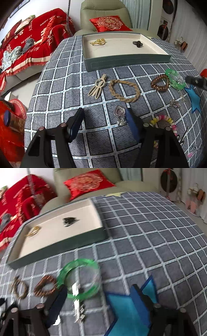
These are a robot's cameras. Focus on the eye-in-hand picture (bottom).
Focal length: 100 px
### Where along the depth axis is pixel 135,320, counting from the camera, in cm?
Approximately 11.2 cm.

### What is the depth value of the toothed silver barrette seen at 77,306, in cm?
It's about 13.3 cm away.

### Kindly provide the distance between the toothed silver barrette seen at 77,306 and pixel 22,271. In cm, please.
Straight line: 19.3 cm.

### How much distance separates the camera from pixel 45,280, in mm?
Close to 157 mm.

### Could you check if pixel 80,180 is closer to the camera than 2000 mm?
Yes

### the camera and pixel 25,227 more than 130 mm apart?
Yes

